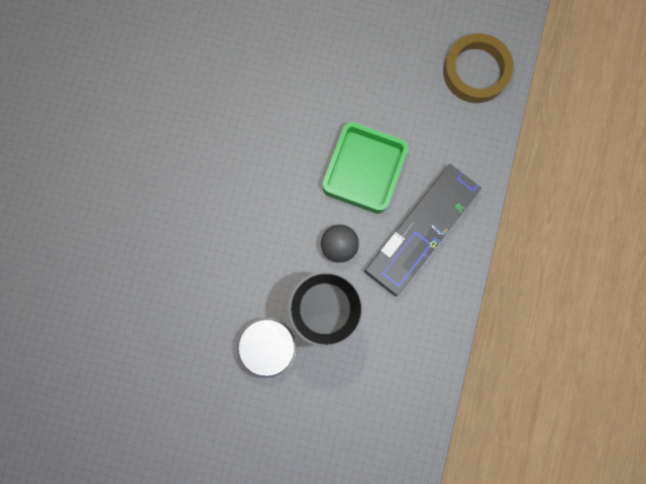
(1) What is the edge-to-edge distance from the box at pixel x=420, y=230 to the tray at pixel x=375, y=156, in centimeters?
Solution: 3.3 centimetres.
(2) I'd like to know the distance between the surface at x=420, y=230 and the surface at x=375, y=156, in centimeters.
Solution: 13.6 centimetres.
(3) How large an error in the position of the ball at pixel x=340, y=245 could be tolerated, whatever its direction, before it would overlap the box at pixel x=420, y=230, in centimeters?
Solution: 2.5 centimetres.
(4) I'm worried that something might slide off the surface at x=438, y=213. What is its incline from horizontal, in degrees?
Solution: 0 deg.
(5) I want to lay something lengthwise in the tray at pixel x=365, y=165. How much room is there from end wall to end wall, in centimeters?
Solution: 10.0 centimetres.
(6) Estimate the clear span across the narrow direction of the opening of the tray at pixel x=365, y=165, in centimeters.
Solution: 8.9 centimetres.
